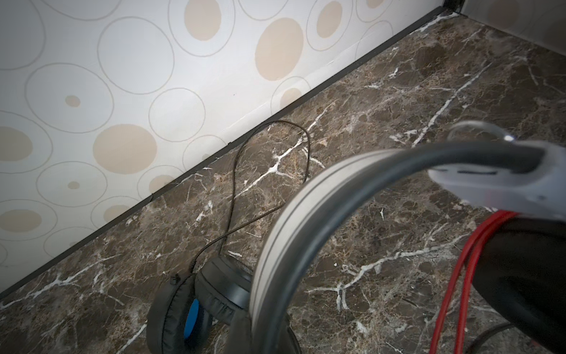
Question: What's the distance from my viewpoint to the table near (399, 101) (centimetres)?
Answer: 47.9

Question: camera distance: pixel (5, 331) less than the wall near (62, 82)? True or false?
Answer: False.

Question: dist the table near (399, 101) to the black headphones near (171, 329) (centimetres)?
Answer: 49.9

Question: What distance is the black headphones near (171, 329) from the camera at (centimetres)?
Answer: 26.1

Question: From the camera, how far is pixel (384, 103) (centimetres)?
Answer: 48.3

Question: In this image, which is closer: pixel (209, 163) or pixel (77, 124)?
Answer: pixel (77, 124)

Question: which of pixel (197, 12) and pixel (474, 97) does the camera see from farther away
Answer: pixel (474, 97)

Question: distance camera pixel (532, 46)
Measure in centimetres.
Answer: 48.4

